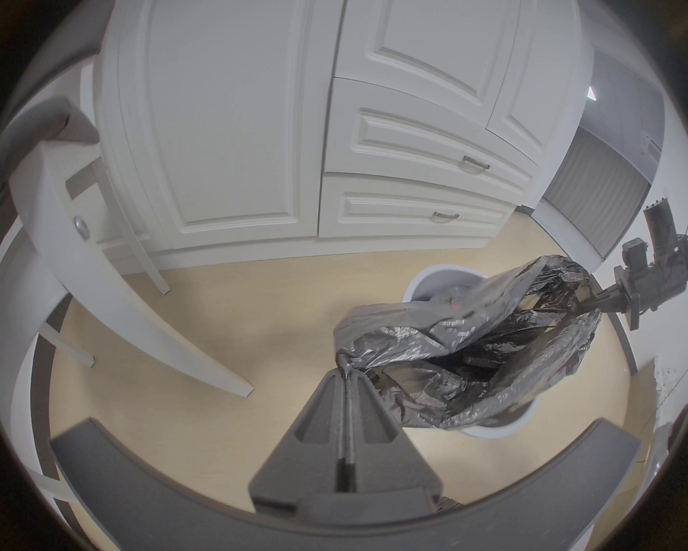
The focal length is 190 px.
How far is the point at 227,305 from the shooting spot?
41.2cm

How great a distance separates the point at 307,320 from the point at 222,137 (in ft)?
1.374

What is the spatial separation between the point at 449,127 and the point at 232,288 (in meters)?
0.653

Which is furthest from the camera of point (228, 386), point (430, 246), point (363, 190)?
point (430, 246)

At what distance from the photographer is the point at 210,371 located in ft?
0.572

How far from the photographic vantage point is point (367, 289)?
508 mm

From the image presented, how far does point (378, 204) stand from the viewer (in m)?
0.454

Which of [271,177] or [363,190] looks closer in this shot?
[271,177]

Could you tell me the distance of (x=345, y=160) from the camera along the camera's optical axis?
1.120 ft

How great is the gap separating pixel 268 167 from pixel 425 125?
337 millimetres

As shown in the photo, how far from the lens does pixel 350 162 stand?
0.346 meters

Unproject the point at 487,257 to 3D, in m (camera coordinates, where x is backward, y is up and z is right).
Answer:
(-0.723, 0.084, 0.666)

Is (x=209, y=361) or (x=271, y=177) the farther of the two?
(x=271, y=177)

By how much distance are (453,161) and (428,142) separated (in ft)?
0.334

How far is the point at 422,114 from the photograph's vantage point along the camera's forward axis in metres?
0.283

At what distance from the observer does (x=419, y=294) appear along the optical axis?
0.237m

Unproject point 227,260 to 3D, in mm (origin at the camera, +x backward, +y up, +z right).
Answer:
(-483, 43, -334)

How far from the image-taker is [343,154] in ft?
1.081

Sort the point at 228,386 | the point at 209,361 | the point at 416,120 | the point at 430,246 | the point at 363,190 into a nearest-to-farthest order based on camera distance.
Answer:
the point at 209,361
the point at 228,386
the point at 416,120
the point at 363,190
the point at 430,246

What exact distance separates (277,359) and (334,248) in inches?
13.51

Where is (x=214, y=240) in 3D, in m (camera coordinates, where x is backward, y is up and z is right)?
(-0.407, 0.090, -0.325)

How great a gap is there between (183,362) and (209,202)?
1.141 ft

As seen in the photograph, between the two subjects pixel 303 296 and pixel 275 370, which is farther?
pixel 303 296
